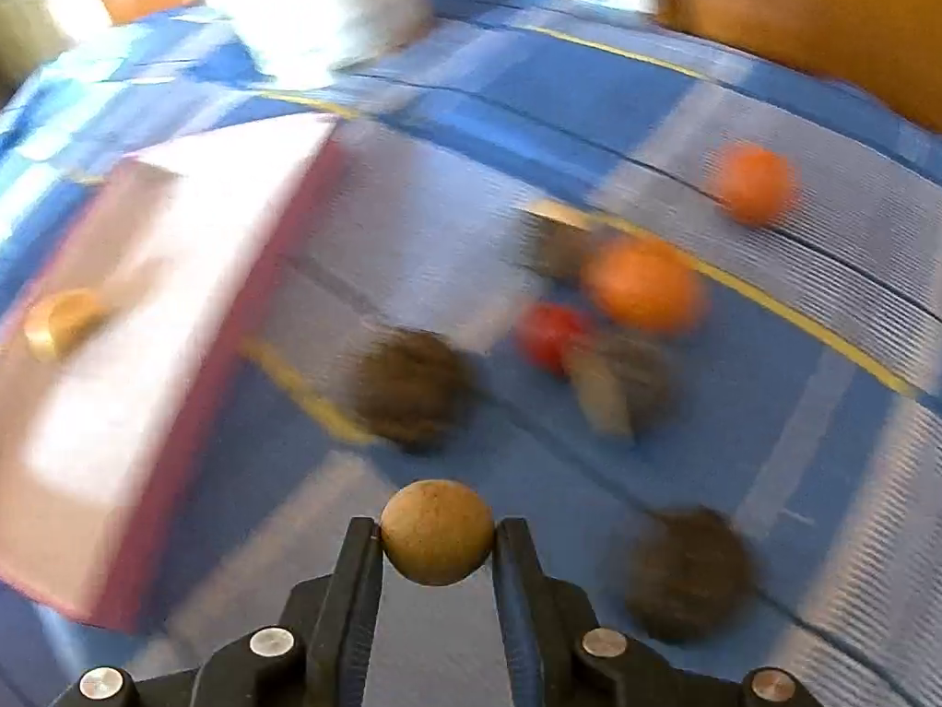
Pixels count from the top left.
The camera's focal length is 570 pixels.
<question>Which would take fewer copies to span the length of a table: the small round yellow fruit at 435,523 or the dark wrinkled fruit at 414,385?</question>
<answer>the dark wrinkled fruit</answer>
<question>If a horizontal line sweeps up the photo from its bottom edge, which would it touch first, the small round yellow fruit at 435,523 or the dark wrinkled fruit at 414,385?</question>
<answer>the small round yellow fruit</answer>
